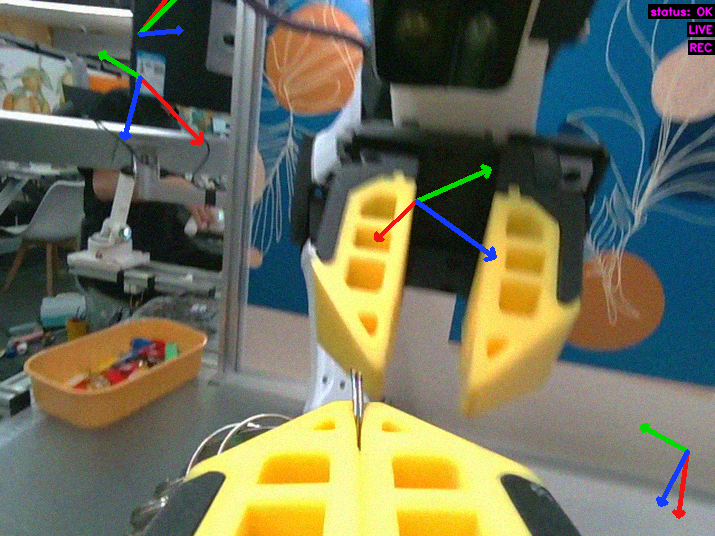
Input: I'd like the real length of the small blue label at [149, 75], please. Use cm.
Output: I'd put the small blue label at [149, 75] at 7.2 cm.
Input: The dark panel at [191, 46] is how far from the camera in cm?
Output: Roughly 76.5 cm.
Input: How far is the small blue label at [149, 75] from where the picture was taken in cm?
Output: 74.0 cm from the camera.
